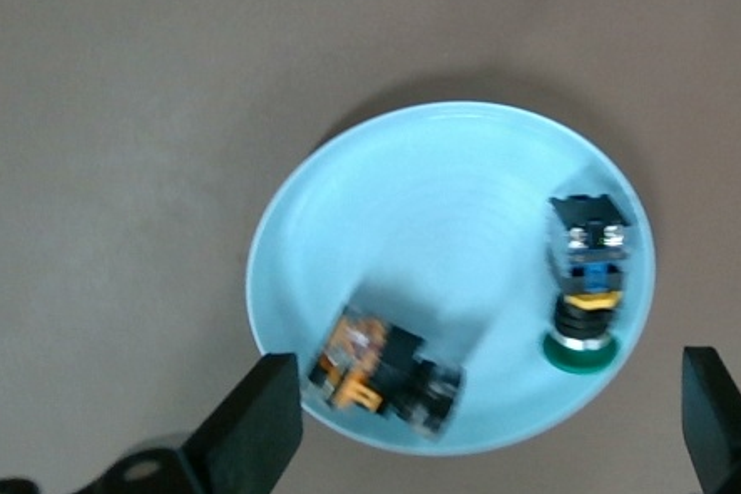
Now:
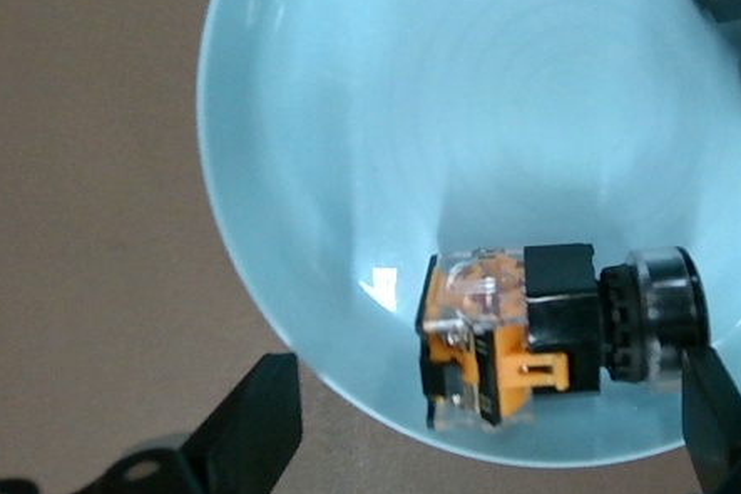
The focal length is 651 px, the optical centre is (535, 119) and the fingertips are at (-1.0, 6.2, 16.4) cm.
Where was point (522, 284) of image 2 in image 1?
[380, 350]
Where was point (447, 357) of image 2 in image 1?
[326, 368]
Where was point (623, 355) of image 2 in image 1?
[408, 409]
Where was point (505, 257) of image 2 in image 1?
[381, 326]
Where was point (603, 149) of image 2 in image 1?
[456, 295]
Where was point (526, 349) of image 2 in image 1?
[368, 386]
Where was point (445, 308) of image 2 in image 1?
[338, 344]
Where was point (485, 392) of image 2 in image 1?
[335, 392]
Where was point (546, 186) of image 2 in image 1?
[418, 295]
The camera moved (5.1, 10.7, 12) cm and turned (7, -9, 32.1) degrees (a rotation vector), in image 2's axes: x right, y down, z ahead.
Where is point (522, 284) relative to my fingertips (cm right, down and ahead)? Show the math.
Same point in image 1: (380, 350)
Lens distortion: small
Without the rotation = (380, 350) rotated by (-7, 9, -32.1) degrees = (649, 460)
Parallax in y = 460 - 284 = 176 px
Pixels from centre = 460 - 119 = 341 px
Depth = (focal length * move down - pixels from centre * move ahead) / parallax = (651 * 10.7 - 341 * 12) / 176 = (6965.7 - 4092) / 176 = 2873.7 / 176 = 16.3 cm
Right of the camera = (x - centre x) * depth / focal length = (522 - 535) * 16.3 / 651 = -0.3 cm
Down from the camera = (y - centre y) * depth / focal length = (284 - 119) * 16.3 / 651 = 4.1 cm
From the fingertips = (right, down, depth) - fingertips = (-0.3, 4.1, 16.3) - (-1.0, 6.2, 16.4) = (0.7, -2.1, -0.1) cm
Would the fingertips close on that exact spot? no
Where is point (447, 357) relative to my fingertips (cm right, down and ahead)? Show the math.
Same point in image 1: (326, 368)
Lens distortion: small
Without the rotation = (326, 368) rotated by (-7, 9, -32.1) degrees = (611, 504)
Parallax in x = 611 - 447 = 164 px
Pixels from centre = 611 - 535 = 76 px
Depth = (focal length * move right - pixels from centre * move ahead) / parallax = (651 * 5.1 - 76 * 12) / 164 = (3320.1 - 912) / 164 = 2408.1 / 164 = 14.7 cm
Right of the camera = (x - centre x) * depth / focal length = (447 - 535) * 14.7 / 651 = -2.0 cm
Down from the camera = (y - centre y) * depth / focal length = (357 - 119) * 14.7 / 651 = 5.4 cm
From the fingertips = (right, down, depth) - fingertips = (-2.0, 5.4, 14.7) - (-1.0, 6.2, 16.4) = (-1.0, -0.8, -1.7) cm
Would the fingertips close on that exact spot? yes
